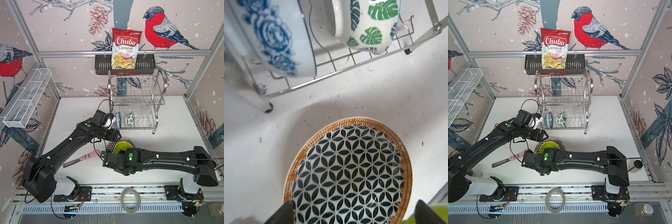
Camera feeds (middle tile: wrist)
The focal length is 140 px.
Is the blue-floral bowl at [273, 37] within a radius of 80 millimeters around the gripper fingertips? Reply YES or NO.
NO
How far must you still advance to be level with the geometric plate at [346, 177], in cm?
Approximately 11.5 centimeters
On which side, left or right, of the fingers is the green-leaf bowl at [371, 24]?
Right
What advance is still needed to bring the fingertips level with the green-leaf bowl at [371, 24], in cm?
Approximately 11.1 centimeters
